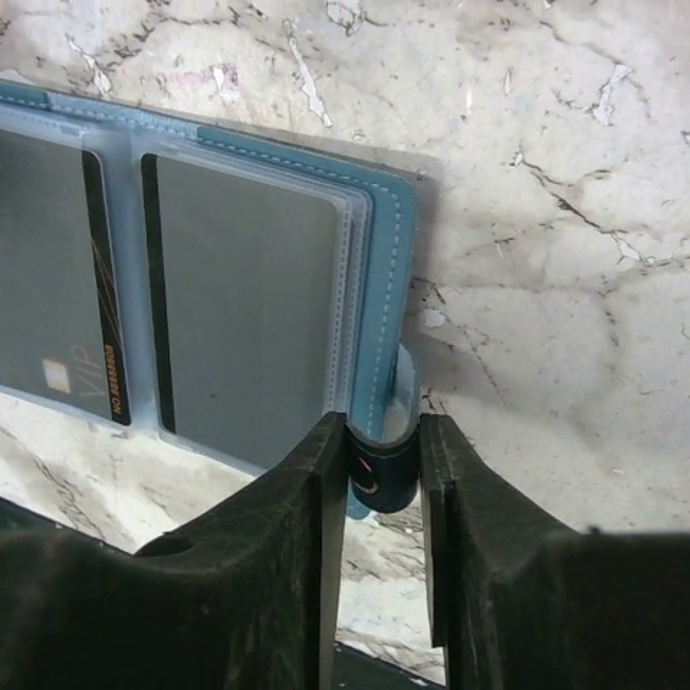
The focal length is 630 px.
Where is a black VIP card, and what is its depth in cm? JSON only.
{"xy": [19, 180], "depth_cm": 16.2}
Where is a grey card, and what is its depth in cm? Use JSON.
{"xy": [243, 233], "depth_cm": 15.3}
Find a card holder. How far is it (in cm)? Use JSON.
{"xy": [167, 258], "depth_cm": 16.2}
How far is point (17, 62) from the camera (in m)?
0.158
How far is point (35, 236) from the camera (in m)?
0.169
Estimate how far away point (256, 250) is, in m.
0.154
